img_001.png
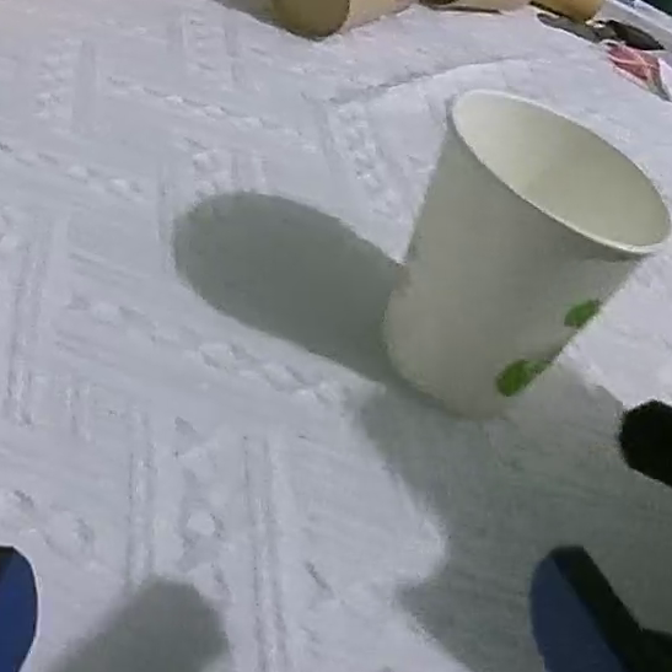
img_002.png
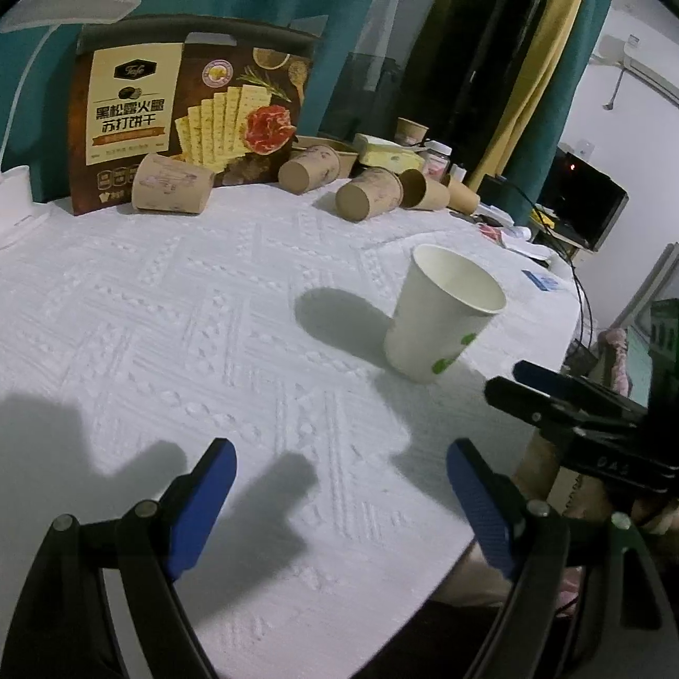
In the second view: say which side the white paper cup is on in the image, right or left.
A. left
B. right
B. right
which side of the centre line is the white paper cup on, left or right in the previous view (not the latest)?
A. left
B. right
B. right
